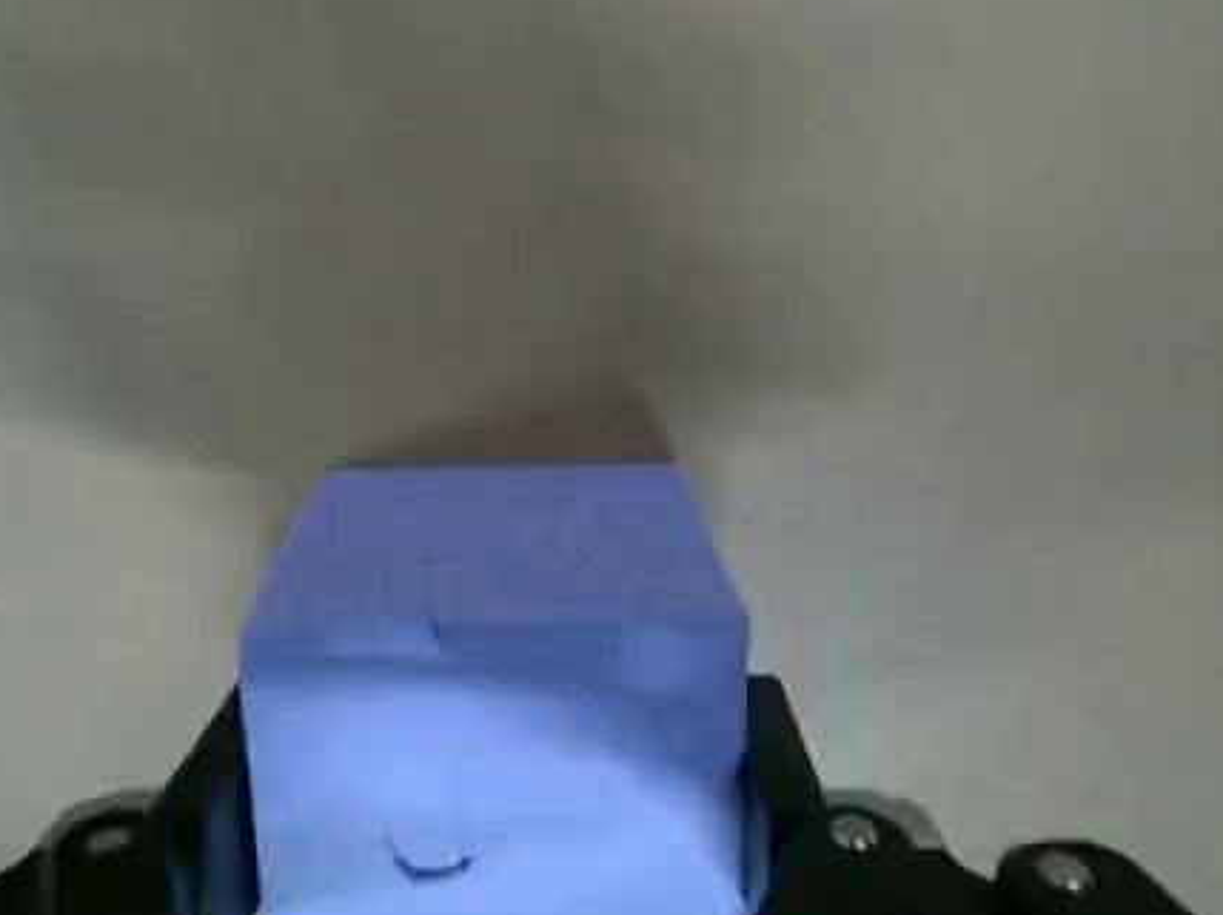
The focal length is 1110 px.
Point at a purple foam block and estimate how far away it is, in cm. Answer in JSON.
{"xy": [497, 659], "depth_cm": 12.1}
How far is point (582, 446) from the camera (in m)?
0.183
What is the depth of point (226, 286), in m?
0.176
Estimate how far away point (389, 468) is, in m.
0.182
